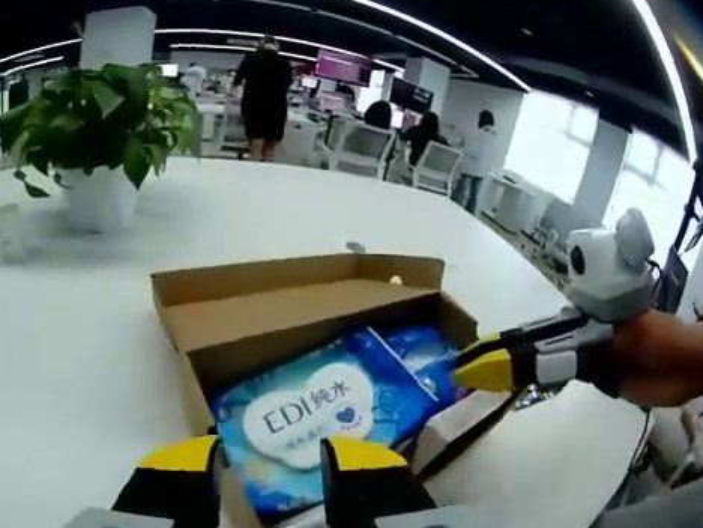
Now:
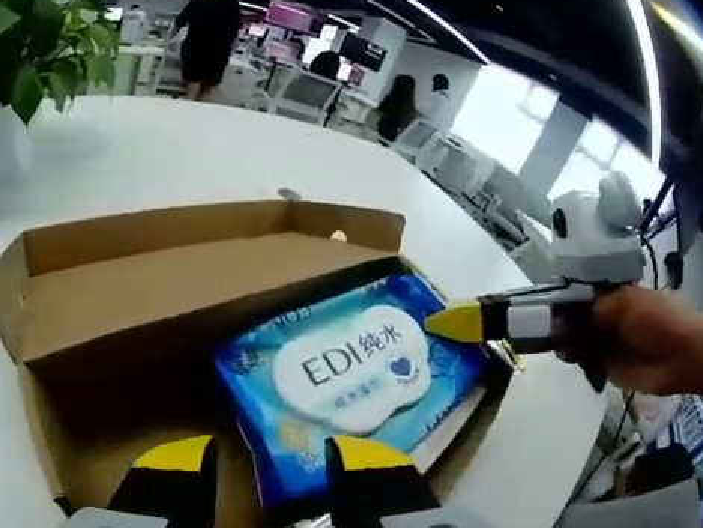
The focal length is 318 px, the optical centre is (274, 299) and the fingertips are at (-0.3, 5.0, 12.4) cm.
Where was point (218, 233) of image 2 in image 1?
[304, 280]
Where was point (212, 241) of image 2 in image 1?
[299, 286]
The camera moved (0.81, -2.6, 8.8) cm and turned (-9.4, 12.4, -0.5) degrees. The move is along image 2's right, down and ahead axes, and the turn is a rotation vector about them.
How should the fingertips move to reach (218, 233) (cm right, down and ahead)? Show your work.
Match in image 1: (304, 280)
Lens distortion: too large to triangulate
Estimated depth ≈ 32.5 cm
Right of the camera ≈ -5.9 cm
Down from the camera ≈ -6.8 cm
From the fingertips = (right, down, depth) − fingertips = (-5.9, -6.8, 32.5) − (-0.3, 5.0, 12.4) = (-5.6, -11.8, 20.1) cm
If I closed now, would that point be between the fingertips? no
